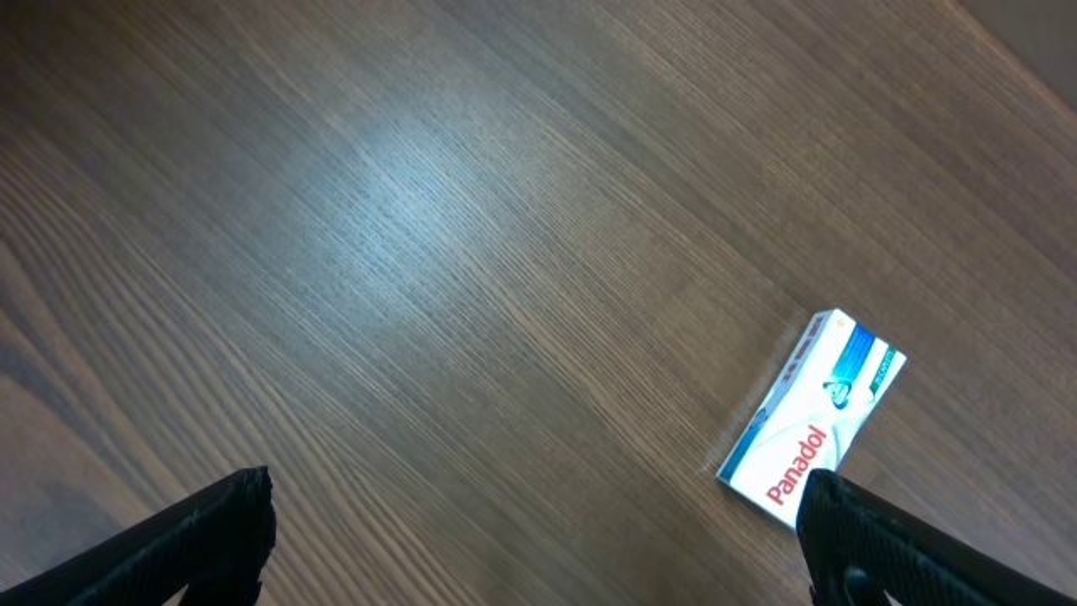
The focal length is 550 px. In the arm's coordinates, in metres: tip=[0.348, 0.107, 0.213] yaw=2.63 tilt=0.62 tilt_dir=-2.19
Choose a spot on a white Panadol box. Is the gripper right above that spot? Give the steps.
White Panadol box: at (843, 364)
Spot straight below the gripper: (505, 421)
Error right in the image ~ 0.190 m
Error up in the image ~ 0.035 m
Image right, in the arm's axes = (cos(yaw), sin(yaw)) = (cos(2.63), sin(2.63)) = (-0.872, 0.490)
Image up, in the arm's axes = (-sin(yaw), cos(yaw)) = (-0.490, -0.872)
Move = error right * image right + error up * image up = 0.190 * (-0.872, 0.490) + 0.035 * (-0.490, -0.872) = (-0.183, 0.063) m
New position = tip + move = (0.348, 0.107) + (-0.183, 0.063) = (0.165, 0.170) m
Length of the move = sqrt((-0.183)**2 + 0.063**2) = 0.194 m
Lined up (within 0.02 m)? 0.194 >= 0.02, so no
